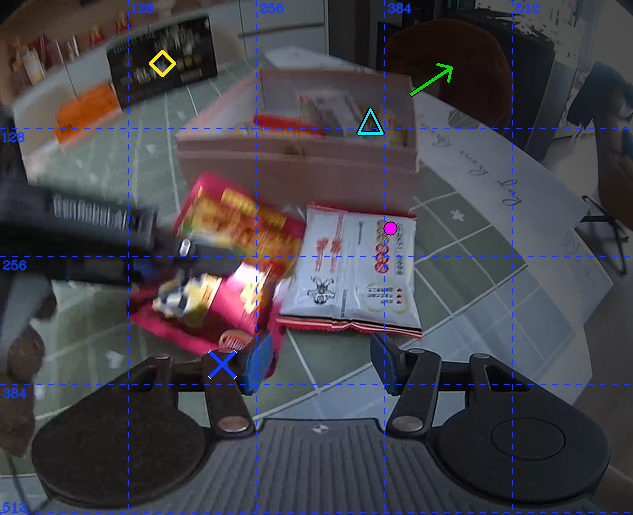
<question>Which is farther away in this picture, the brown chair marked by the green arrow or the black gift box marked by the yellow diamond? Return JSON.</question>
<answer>{"value": "brown chair"}</answer>
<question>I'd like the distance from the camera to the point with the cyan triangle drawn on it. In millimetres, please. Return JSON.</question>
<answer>{"value_mm": 293}</answer>
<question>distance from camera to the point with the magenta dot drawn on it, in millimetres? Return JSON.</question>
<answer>{"value_mm": 214}</answer>
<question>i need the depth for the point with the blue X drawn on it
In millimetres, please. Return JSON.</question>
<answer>{"value_mm": 81}</answer>
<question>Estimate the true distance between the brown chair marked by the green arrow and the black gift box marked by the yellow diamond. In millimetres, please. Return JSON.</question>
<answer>{"value_mm": 804}</answer>
